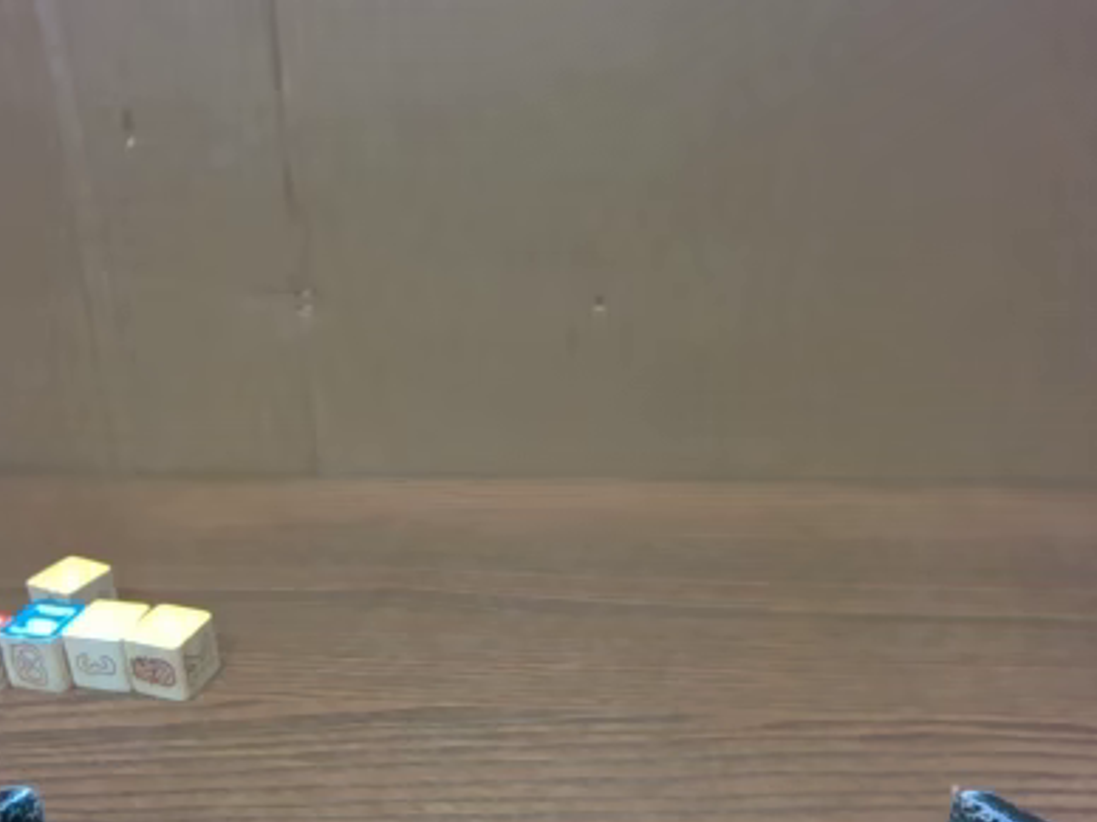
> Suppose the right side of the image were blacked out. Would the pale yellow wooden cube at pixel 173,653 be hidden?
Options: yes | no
no
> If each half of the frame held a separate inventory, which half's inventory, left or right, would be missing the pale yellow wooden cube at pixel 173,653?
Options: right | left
right
